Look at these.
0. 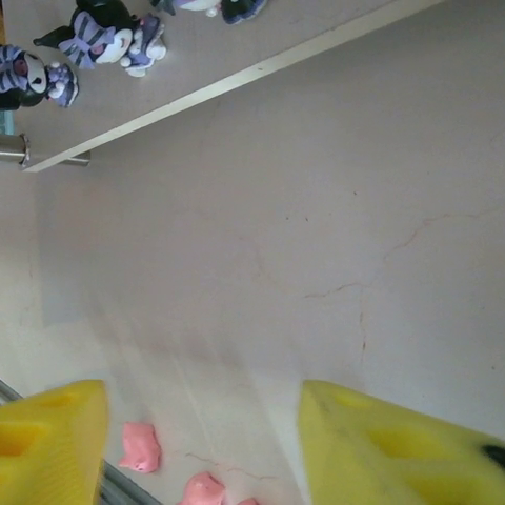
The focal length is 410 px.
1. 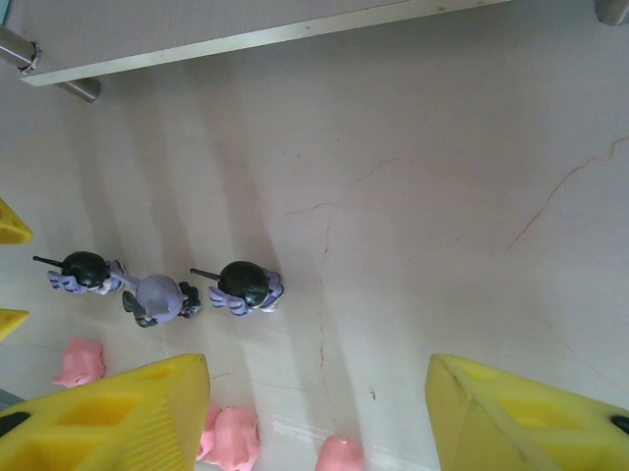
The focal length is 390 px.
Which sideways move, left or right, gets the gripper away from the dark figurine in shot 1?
Right.
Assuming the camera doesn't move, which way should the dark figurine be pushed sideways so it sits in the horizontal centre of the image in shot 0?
Right.
